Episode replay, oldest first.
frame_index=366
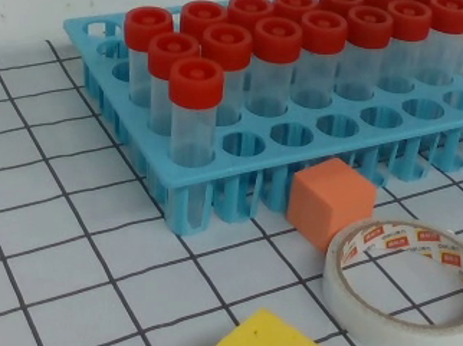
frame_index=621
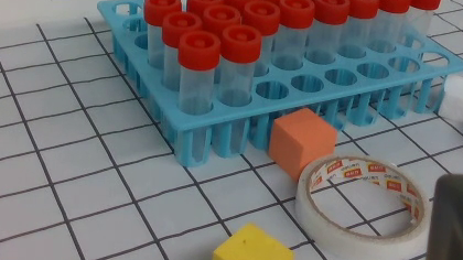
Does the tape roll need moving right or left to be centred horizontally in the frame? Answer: left
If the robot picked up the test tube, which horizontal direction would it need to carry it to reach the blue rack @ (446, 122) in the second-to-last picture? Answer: right
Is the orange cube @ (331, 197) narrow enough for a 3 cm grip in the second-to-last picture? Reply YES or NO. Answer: NO
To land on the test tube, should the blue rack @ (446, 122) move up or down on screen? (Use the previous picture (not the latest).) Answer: up
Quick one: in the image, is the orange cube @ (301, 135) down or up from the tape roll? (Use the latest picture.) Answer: up
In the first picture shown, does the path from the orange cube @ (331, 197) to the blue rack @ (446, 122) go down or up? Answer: up
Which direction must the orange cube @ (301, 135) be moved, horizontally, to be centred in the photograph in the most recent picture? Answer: left
